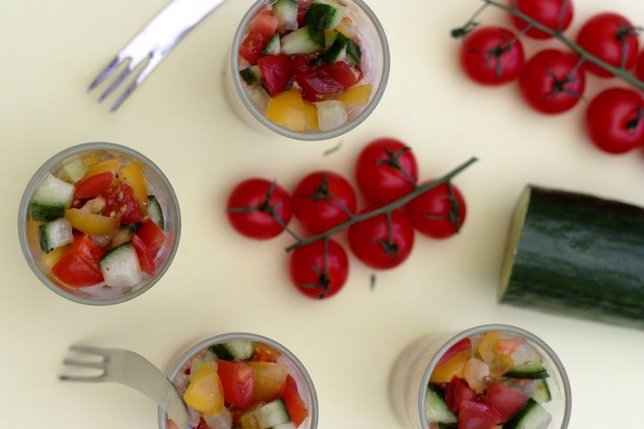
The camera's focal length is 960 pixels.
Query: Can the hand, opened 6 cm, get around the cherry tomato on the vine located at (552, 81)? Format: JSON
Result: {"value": true}
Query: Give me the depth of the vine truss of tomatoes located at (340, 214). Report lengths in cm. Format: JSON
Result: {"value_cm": 41.7}
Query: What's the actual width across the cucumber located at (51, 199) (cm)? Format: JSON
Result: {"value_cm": 1.9}
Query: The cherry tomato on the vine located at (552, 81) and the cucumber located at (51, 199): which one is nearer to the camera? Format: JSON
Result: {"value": "cucumber"}
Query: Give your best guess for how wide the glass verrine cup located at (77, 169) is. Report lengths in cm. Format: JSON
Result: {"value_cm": 6.4}
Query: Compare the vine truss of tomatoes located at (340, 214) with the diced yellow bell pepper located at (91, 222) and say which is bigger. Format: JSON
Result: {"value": "vine truss of tomatoes"}
